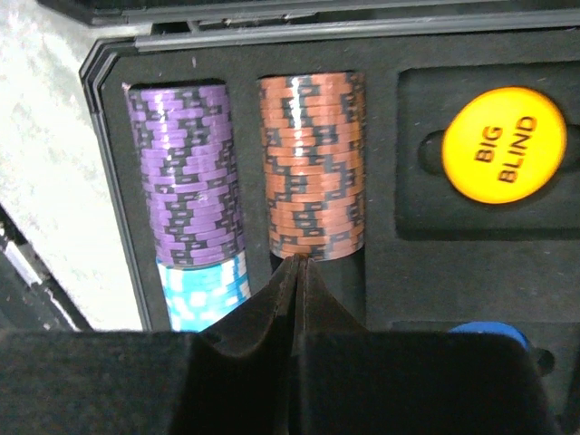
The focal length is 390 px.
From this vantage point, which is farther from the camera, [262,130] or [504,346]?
[262,130]

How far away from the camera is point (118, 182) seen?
0.563ft

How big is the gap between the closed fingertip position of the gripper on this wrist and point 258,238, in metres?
0.03

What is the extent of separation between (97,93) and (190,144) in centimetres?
4.7

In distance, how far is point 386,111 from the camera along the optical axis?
5.63 inches

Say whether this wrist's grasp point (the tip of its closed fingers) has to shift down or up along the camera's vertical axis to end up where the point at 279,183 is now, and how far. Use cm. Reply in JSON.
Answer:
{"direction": "up", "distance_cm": 3.0}

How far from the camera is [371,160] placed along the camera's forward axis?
15.0 cm

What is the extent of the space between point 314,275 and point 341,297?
0.08m

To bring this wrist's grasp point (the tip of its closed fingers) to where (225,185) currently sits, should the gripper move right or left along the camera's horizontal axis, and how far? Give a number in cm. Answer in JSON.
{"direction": "left", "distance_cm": 2.9}

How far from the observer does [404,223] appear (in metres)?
0.17

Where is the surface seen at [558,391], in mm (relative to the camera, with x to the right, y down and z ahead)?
(135, 88, 188)

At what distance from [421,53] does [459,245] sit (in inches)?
2.98

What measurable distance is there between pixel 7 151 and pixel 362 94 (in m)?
0.21

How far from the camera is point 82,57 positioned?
0.21 m

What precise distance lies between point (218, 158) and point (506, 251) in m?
0.12

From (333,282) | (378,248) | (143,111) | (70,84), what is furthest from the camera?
(70,84)

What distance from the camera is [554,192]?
15.5 cm

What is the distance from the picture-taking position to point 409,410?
0.03 m

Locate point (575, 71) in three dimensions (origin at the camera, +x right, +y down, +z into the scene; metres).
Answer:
(0.106, -0.054, 0.138)

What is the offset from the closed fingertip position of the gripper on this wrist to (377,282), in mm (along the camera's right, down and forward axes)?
(34, 10, 18)

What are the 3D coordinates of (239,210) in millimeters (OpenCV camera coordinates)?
(-21, -3, 165)

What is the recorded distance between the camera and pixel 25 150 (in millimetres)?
230

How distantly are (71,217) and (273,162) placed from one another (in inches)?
6.27

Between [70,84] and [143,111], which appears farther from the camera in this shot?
[70,84]

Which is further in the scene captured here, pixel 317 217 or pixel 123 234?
pixel 123 234

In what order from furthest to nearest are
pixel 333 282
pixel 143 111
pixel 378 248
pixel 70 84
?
pixel 70 84 > pixel 333 282 > pixel 378 248 > pixel 143 111

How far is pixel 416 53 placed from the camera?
13.5 centimetres
